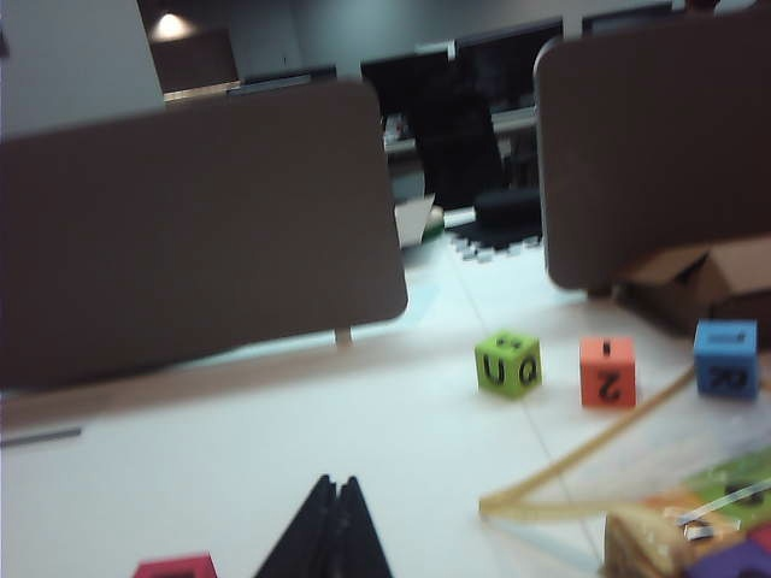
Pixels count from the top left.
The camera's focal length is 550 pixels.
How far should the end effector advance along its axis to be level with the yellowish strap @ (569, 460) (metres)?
Roughly 0.270 metres ahead of the tips.
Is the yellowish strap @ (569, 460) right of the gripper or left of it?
The yellowish strap @ (569, 460)? right.
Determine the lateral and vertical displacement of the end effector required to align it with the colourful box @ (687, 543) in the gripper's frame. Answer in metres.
In the gripper frame, pointing the fingers straight at the colourful box @ (687, 543) calls for a shift of 0.168 metres right and 0.195 metres down.
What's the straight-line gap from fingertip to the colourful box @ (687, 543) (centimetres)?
It measures 28.6 centimetres.
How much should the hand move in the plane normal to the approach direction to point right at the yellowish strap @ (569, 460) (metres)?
Move the gripper 0.157 metres right and 0.297 metres down.
